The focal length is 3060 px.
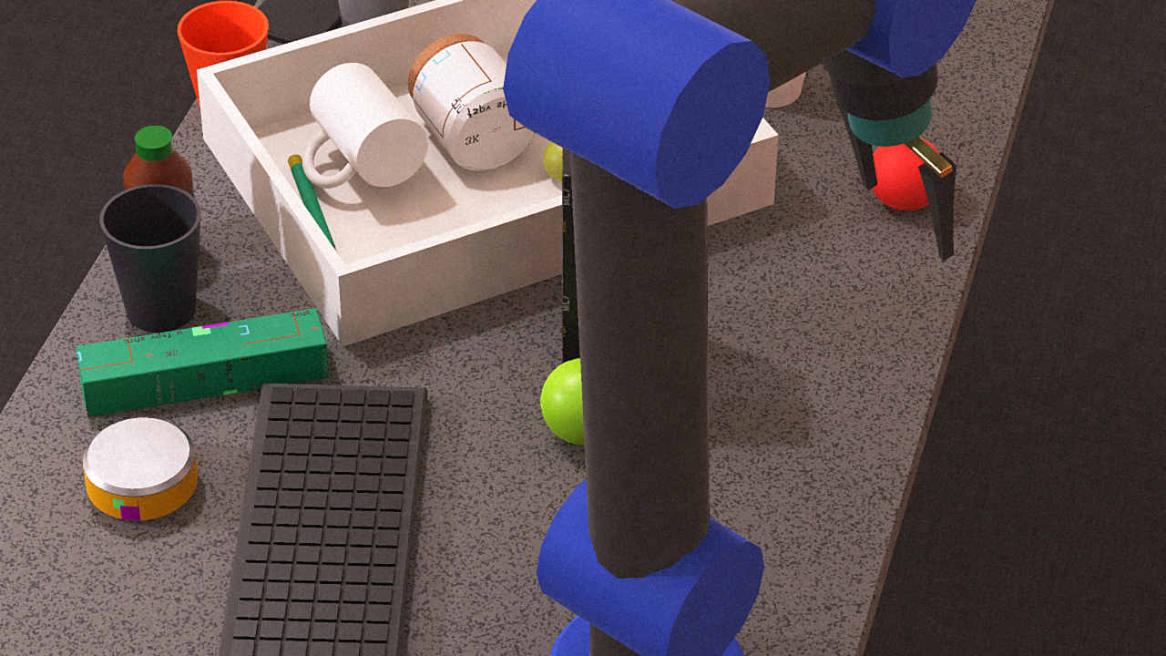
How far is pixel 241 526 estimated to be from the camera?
229.3 cm

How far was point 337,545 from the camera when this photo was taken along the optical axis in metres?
2.277

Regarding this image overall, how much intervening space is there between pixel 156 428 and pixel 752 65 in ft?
2.448

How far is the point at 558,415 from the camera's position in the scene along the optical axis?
2345 millimetres

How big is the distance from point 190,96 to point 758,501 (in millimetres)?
1590

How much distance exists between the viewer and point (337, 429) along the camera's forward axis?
93.36 inches

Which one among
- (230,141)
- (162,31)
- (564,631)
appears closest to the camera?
(564,631)

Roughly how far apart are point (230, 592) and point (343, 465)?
151 millimetres

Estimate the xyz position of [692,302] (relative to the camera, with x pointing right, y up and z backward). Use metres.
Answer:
(0.068, 0.016, -1.884)

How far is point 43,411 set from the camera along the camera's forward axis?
240.4cm

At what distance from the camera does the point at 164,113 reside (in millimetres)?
3717

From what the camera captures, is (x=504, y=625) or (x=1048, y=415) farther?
(x=1048, y=415)

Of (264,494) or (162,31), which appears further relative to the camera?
(162,31)

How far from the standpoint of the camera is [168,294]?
244.3 cm

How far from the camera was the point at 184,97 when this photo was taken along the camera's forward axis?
147.28 inches

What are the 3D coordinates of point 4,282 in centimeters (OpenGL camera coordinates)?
(-66.0, 5.1, -348.3)

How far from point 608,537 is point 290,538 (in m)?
0.342
